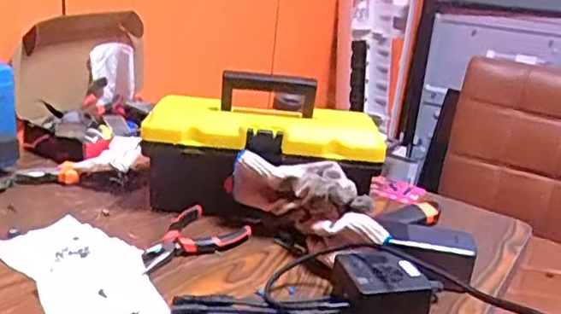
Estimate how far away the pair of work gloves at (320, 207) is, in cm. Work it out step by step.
Edge pixels: (243, 150), (380, 244)
True span across the line of sight: about 19.2 cm
Apparent span = sqrt((380 - 243)^2 + (244 - 150)^2) = 166 px
Focal length: about 600 px
Depth = focal length * true span / apparent span = 600 * 19.2 / 166 = 69.4 cm
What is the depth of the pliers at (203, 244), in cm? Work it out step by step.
Edge pixels: (142, 260), (250, 226)
True span across the line of sight: about 13.2 cm
Apparent span = sqrt((250 - 142)^2 + (260 - 226)^2) = 113 px
Depth = focal length * true span / apparent span = 600 * 13.2 / 113 = 70.1 cm
